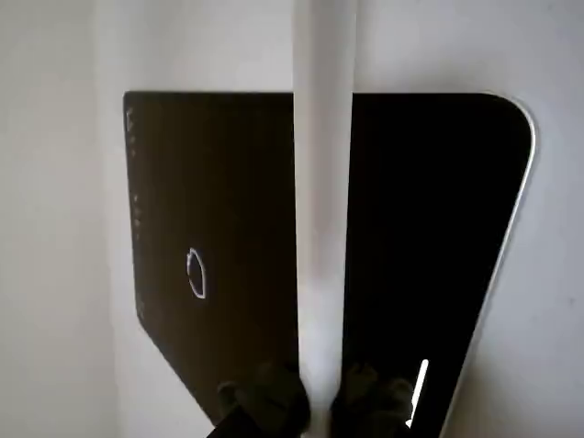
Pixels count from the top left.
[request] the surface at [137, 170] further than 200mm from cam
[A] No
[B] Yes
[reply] [B]
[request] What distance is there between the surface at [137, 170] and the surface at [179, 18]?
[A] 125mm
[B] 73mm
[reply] [A]
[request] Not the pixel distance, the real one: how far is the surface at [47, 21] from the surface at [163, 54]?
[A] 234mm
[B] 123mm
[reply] [A]
